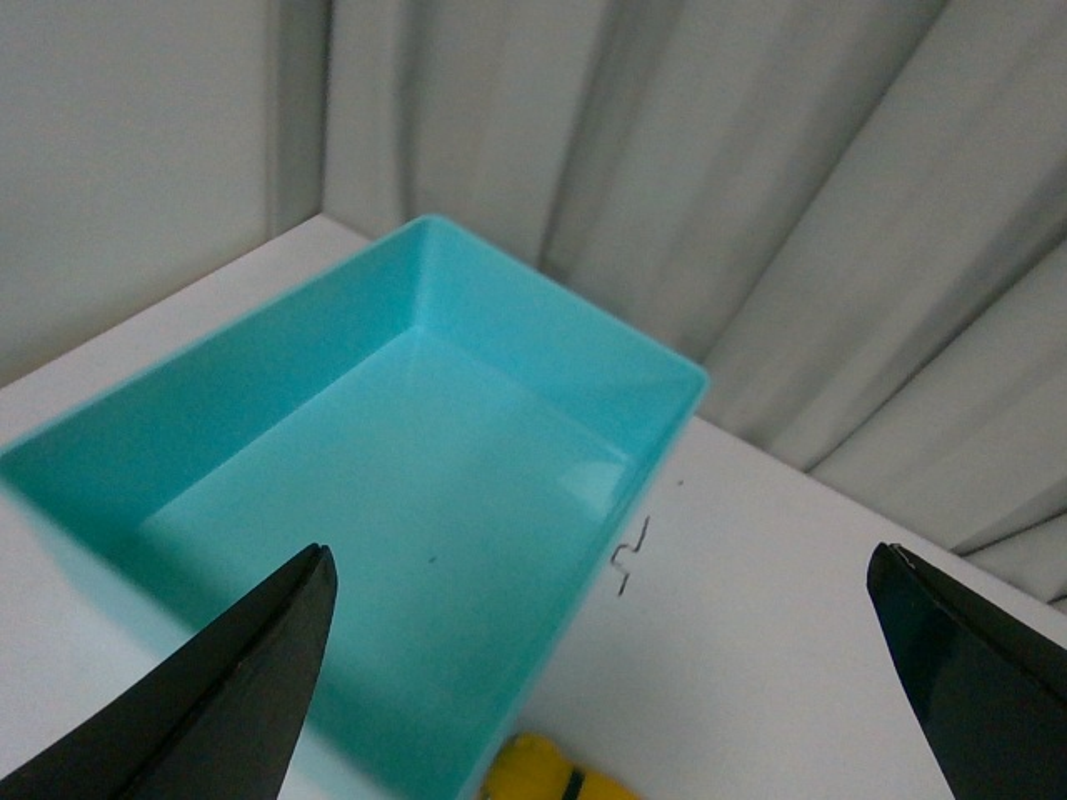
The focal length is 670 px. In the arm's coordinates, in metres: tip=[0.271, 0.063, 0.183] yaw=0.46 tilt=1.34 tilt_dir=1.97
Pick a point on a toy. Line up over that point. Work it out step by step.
Toy: at (551, 774)
Where the gripper would land: below the picture
Offset right in the picture ~ 0.080 m
Offset up in the picture ~ 0.056 m
Picture right, in the arm's axes = (cos(yaw), sin(yaw)) = (cos(0.46), sin(0.46)) = (0.896, 0.444)
Picture up, in the arm's axes = (-sin(yaw), cos(yaw)) = (-0.444, 0.896)
Move = offset right * picture right + offset up * picture up = 0.080 * (0.896, 0.444) + 0.056 * (-0.444, 0.896) = (0.047, 0.086) m
Target = tip + move = (0.271, 0.063) + (0.047, 0.086) = (0.318, 0.149) m
Length of the move = sqrt(0.047**2 + 0.086**2) = 0.098 m
Lined up before the move (within 0.02 m)? 0.098 >= 0.02, so no
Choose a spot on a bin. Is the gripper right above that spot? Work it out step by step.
Bin: at (662, 379)
Where the gripper would land: below the picture
Offset right in the picture ~ 0.138 m
Offset up in the picture ~ 0.291 m
Picture right, in the arm's axes = (cos(yaw), sin(yaw)) = (cos(0.46), sin(0.46)) = (0.896, 0.444)
Picture up, in the arm's axes = (-sin(yaw), cos(yaw)) = (-0.444, 0.896)
Move = offset right * picture right + offset up * picture up = 0.138 * (0.896, 0.444) + 0.291 * (-0.444, 0.896) = (-0.006, 0.322) m
Target = tip + move = (0.271, 0.063) + (-0.006, 0.322) = (0.265, 0.385) m
Length of the move = sqrt((-0.006)**2 + 0.322**2) = 0.322 m
Lined up (within 0.02 m)? 0.322 >= 0.02, so no
